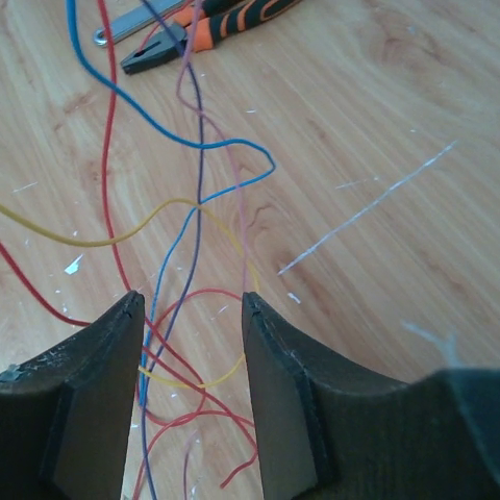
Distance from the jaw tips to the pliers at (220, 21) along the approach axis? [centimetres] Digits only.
31
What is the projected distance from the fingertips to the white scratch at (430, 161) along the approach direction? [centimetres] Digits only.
15
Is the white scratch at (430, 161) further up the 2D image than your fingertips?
yes
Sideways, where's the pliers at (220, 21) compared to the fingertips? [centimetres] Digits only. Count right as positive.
3
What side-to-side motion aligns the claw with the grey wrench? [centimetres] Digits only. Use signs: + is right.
-6
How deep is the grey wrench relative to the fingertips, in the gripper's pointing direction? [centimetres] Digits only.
35
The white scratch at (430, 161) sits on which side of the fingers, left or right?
right
